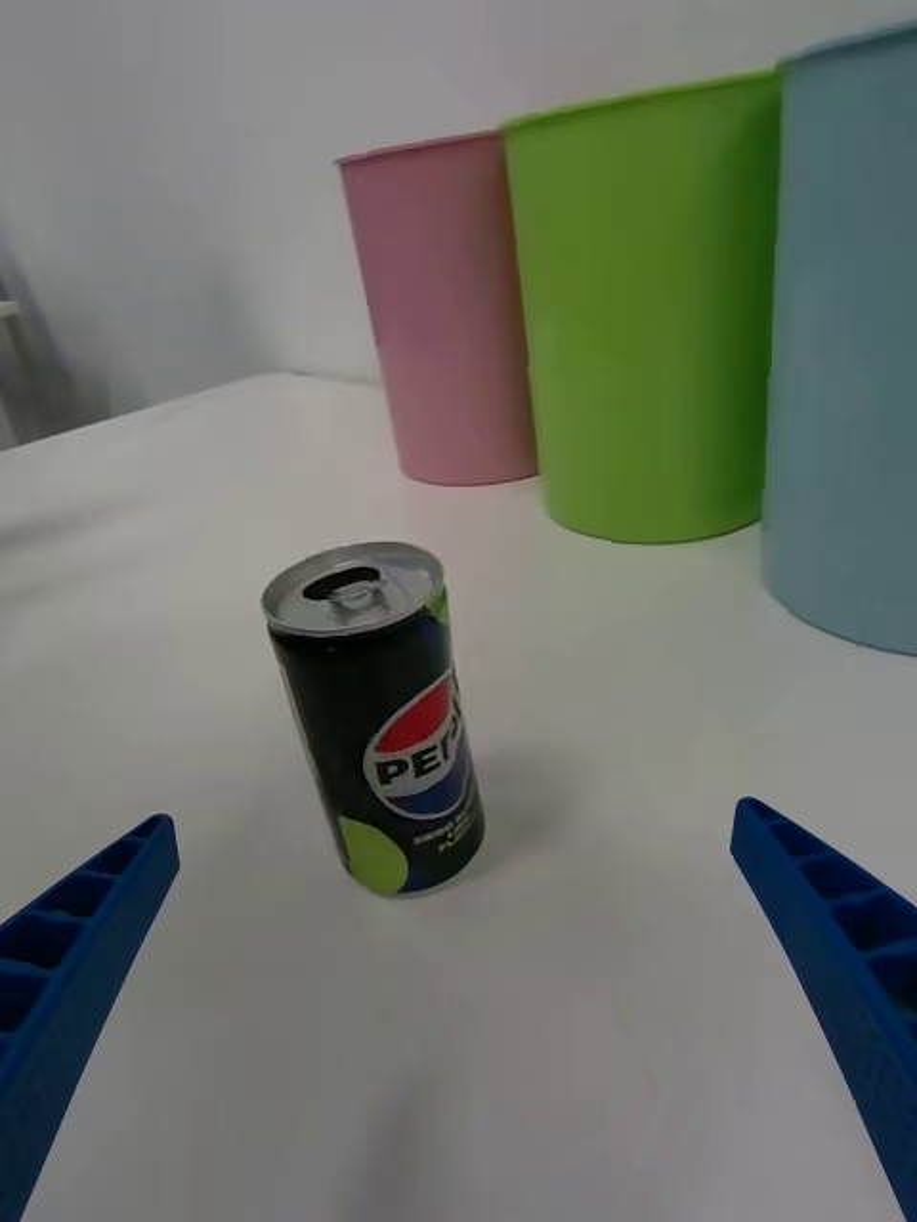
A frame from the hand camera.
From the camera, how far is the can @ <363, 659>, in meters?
0.198 m
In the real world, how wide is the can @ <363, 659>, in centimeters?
4.7 cm
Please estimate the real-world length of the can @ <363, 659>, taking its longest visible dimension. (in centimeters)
11.1 cm
